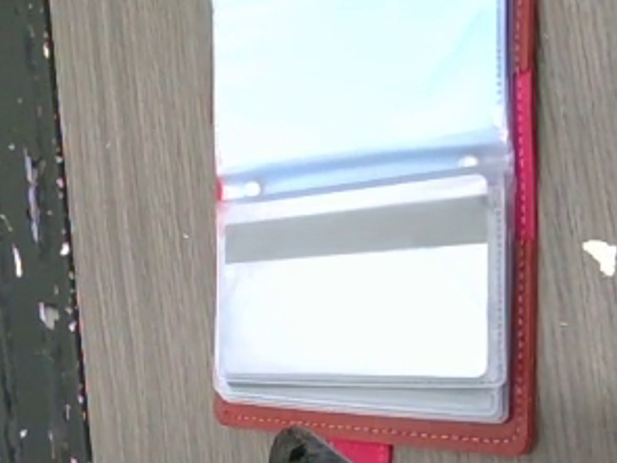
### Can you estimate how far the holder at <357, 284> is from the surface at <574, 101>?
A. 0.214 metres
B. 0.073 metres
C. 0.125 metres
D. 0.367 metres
B

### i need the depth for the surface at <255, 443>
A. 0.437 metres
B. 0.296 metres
B

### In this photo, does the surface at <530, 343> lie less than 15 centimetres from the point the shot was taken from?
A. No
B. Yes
A

